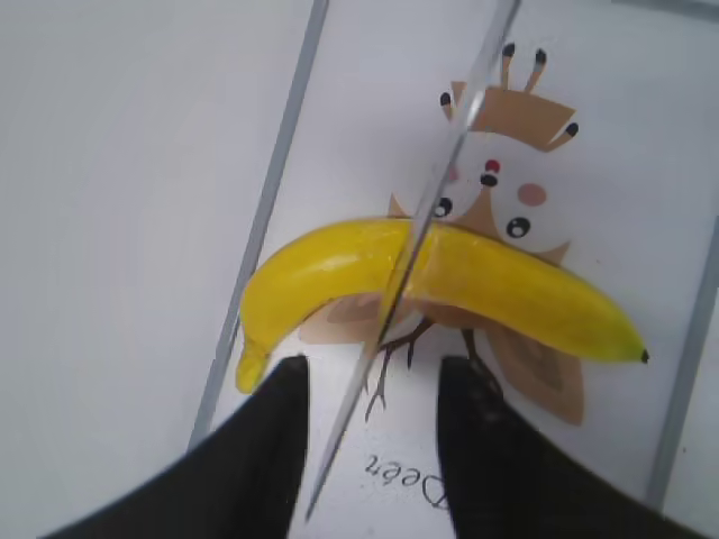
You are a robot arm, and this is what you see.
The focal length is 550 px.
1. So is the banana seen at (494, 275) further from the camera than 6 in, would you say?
Yes.
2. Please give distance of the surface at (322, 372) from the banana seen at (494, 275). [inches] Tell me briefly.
approx 3.9 in
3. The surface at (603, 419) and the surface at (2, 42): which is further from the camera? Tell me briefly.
The surface at (2, 42).
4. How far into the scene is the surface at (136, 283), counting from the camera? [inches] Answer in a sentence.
I'd estimate 11.6 in.
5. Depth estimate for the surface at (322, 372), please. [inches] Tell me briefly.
Around 10.9 in.
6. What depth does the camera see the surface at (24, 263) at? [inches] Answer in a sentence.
It's roughly 11.9 in from the lens.
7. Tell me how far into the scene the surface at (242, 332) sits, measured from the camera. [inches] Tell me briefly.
Depth: 11.1 in.
